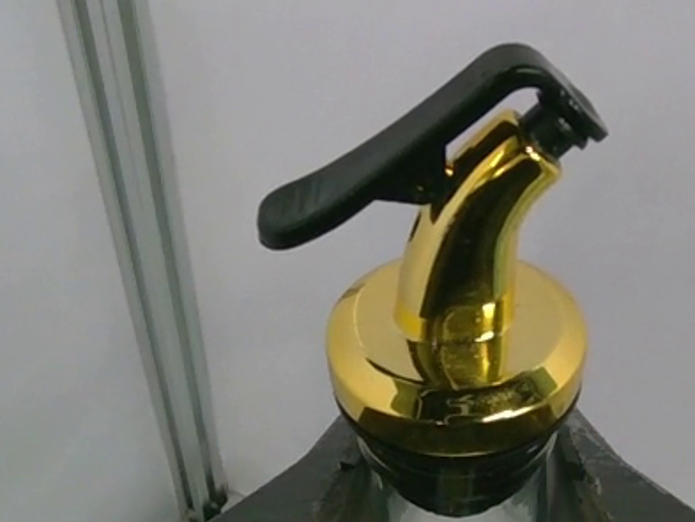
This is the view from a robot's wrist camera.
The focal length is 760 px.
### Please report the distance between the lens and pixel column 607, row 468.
Estimated at 100 mm.

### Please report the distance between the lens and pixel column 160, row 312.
Estimated at 531 mm.

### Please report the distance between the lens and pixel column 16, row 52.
Estimated at 398 mm.

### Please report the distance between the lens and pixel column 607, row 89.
Estimated at 308 mm.

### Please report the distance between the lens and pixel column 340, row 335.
Estimated at 114 mm.

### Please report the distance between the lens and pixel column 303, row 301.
Estimated at 483 mm.

